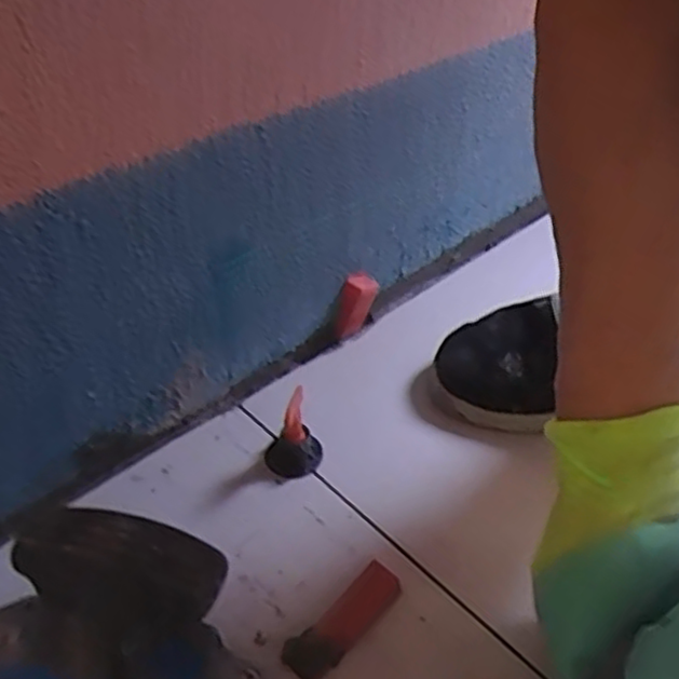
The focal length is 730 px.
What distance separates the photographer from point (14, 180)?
0.980 feet

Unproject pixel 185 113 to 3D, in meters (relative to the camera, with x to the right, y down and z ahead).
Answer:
(-0.074, -0.108, 0.347)

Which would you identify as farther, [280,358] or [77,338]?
[280,358]

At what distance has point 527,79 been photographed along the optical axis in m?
0.529

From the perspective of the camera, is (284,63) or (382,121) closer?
(284,63)

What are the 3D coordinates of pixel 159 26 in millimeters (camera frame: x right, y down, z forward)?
(-78, -136, 315)

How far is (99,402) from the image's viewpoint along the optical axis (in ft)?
1.305

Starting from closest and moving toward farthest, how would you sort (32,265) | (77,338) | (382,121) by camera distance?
(32,265) < (77,338) < (382,121)

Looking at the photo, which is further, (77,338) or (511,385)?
(511,385)

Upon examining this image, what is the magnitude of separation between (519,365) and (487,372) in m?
0.022

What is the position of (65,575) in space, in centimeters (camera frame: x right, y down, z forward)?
(-9.4, 8.1, 25.4)

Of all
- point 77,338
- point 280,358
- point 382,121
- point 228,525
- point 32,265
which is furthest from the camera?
point 280,358

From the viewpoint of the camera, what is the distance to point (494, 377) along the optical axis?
46.9 centimetres

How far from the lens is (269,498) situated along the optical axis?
42.7cm

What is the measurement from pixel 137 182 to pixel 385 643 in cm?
25.7

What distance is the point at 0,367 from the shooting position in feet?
1.110

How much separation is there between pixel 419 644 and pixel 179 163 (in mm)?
268

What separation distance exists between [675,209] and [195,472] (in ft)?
0.966

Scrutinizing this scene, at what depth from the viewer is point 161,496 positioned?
0.421 metres

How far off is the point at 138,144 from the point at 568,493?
0.253 meters

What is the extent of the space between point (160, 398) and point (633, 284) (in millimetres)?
270

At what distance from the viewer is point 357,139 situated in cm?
44.7

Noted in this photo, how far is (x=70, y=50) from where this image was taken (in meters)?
0.292
